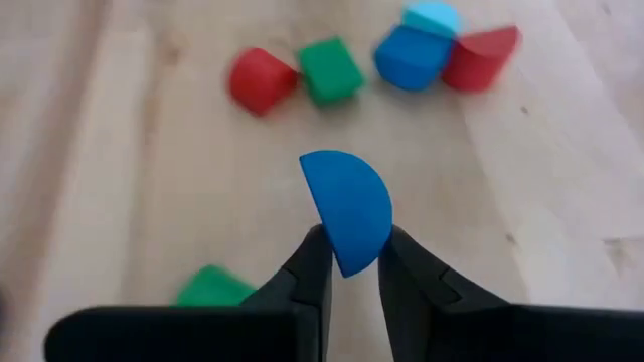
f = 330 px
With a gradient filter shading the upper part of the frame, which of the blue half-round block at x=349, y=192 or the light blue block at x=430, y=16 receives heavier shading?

the light blue block

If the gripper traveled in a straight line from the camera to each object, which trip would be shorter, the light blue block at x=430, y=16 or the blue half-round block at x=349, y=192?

the blue half-round block

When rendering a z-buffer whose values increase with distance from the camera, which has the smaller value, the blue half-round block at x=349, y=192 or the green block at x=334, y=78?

the blue half-round block

